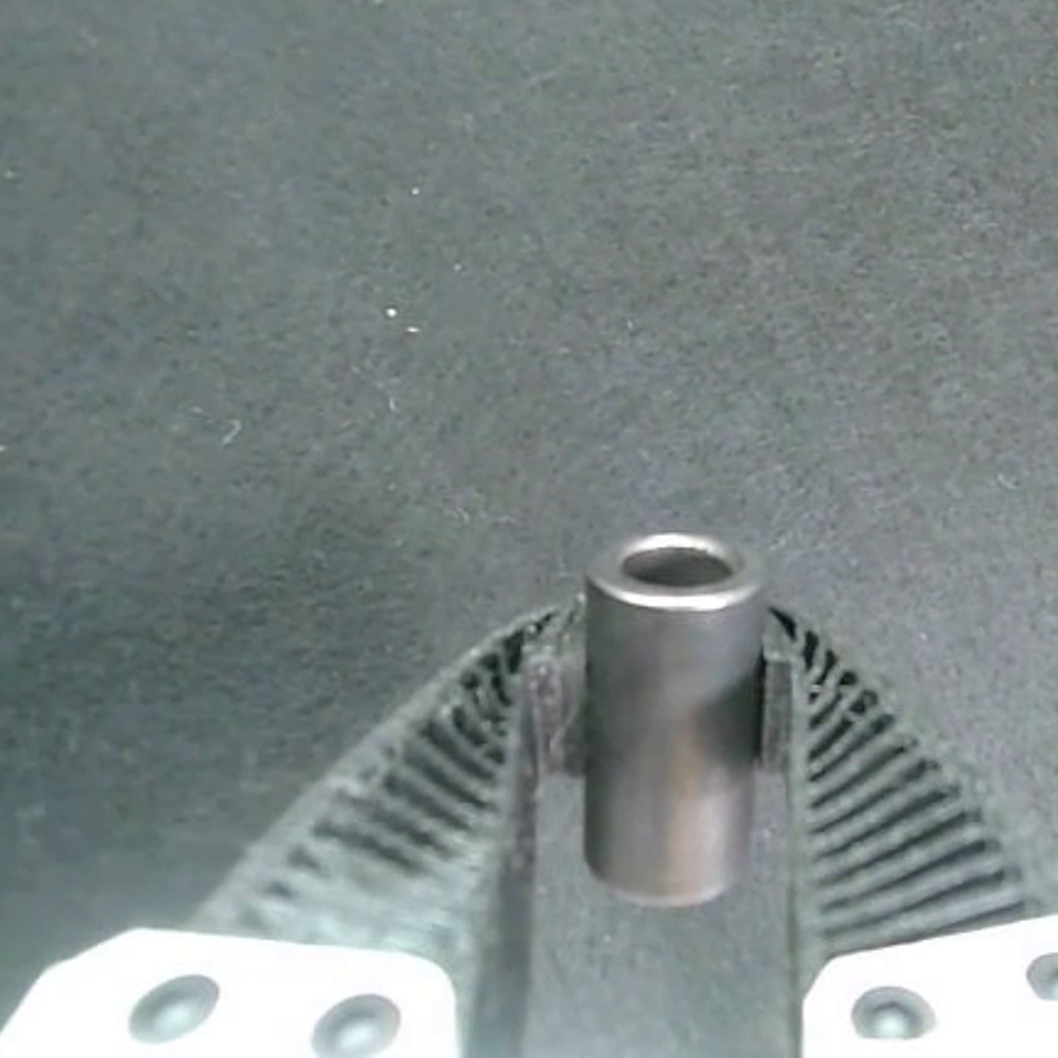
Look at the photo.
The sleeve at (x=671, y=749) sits 11.8cm from the camera.
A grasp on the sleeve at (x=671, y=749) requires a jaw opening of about 1.9cm.
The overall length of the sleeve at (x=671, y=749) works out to 4.0cm.
